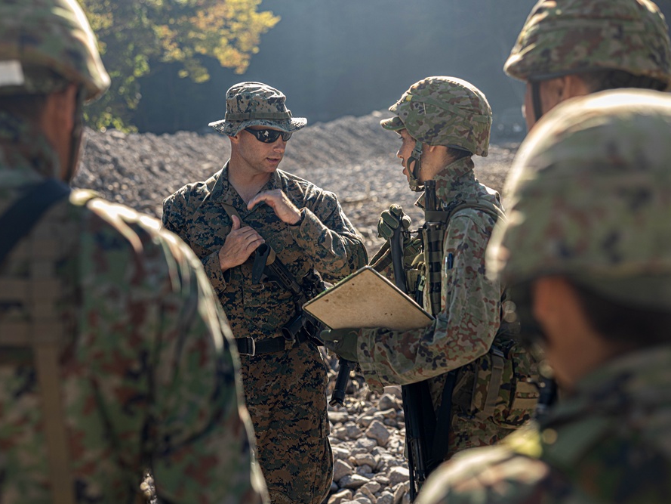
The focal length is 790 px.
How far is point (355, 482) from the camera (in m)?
5.176
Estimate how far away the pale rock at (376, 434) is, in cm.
590.6
